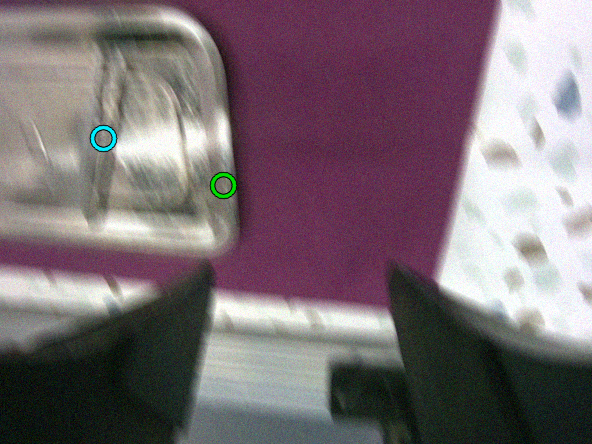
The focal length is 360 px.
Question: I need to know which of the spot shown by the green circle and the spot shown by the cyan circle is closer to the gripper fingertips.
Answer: spot shown by the green circle

